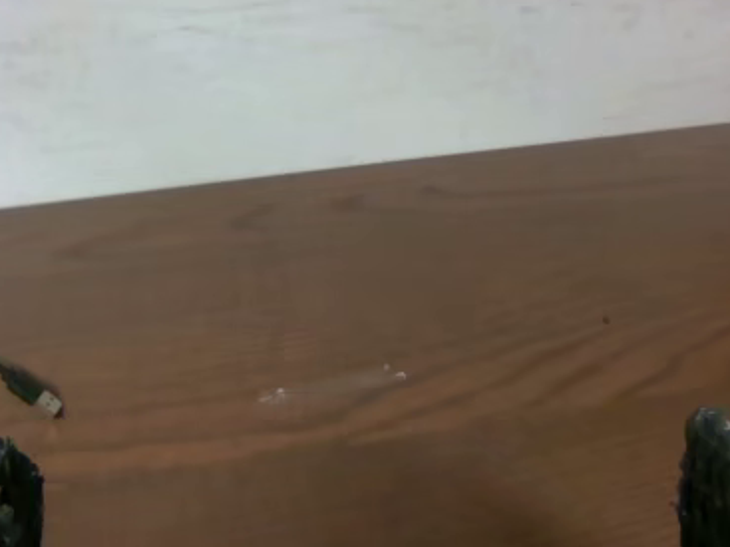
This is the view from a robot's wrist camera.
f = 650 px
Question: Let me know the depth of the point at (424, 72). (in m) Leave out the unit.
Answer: 0.585

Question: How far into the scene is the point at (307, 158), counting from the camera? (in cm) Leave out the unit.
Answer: 60.6

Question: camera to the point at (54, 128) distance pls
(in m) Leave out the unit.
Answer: 0.549

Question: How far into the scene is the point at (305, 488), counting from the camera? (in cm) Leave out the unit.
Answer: 29.9

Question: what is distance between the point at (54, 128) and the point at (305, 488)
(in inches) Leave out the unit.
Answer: 16.3

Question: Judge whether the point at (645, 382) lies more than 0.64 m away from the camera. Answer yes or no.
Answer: No

